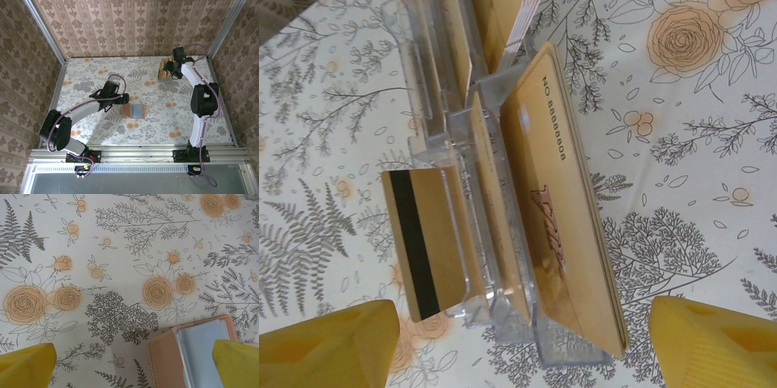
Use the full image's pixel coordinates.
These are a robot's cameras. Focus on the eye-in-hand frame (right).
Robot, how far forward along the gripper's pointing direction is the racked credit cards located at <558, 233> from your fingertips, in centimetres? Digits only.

1.6

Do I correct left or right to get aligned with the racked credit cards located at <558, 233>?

right

